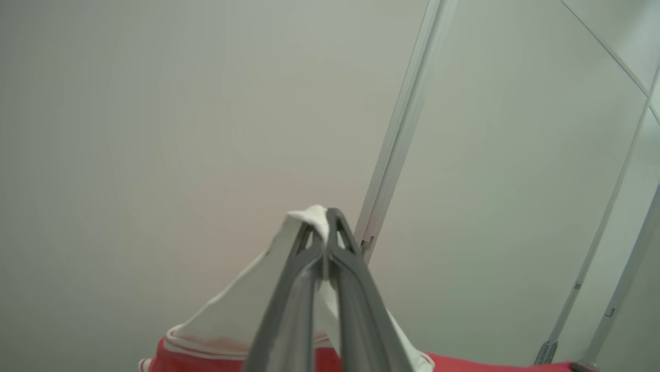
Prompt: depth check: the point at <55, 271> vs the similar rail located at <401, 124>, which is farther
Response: The similar rail located at <401, 124>.

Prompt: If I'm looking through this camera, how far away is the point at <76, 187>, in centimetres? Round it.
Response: Around 36cm.

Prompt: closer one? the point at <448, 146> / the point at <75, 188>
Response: The point at <75, 188>.

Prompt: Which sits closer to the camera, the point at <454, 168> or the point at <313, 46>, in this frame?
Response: The point at <313, 46>.

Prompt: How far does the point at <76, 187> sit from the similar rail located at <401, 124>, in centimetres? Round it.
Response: Around 58cm.

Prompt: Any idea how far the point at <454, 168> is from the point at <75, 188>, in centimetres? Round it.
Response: Around 73cm.

